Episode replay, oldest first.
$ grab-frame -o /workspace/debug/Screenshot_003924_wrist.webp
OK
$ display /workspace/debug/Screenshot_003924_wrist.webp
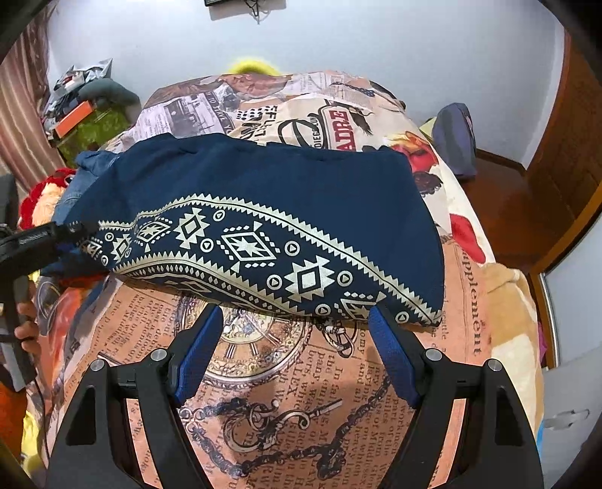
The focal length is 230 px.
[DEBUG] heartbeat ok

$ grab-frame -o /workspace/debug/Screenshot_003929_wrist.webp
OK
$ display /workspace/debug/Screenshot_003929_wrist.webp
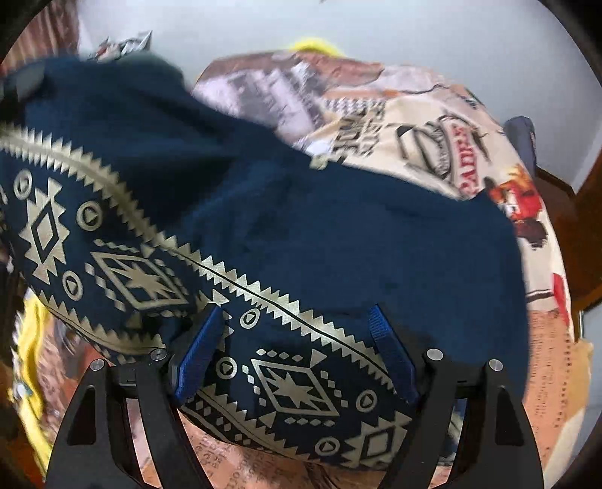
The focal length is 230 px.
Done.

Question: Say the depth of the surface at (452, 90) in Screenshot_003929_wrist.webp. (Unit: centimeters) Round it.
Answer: It's 32 centimeters away.

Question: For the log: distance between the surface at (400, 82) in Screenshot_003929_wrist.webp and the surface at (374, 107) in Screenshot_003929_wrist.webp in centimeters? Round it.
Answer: About 15 centimeters, straight-line.

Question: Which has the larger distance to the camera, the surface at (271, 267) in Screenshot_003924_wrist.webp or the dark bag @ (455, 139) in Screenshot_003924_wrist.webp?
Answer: My answer is the dark bag @ (455, 139) in Screenshot_003924_wrist.webp.

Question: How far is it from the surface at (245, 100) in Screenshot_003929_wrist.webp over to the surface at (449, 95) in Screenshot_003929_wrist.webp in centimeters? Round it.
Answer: Looks like 40 centimeters.

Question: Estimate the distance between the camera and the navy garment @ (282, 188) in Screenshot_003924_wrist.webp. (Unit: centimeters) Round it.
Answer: 21 centimeters.

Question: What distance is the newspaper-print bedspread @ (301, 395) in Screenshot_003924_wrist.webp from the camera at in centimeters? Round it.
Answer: Somewhere near 15 centimeters.

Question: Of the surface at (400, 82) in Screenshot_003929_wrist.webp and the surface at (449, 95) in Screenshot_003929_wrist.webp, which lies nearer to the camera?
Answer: The surface at (449, 95) in Screenshot_003929_wrist.webp sits closer.

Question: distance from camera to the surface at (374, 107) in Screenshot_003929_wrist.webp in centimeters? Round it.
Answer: The depth is 32 centimeters.

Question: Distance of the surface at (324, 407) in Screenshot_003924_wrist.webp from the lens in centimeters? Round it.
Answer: Depth: 15 centimeters.

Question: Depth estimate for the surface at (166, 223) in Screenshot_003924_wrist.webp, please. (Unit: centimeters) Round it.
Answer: That's 19 centimeters.

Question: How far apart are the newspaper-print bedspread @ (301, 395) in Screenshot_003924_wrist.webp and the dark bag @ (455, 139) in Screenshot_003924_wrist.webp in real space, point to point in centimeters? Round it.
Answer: About 138 centimeters apart.

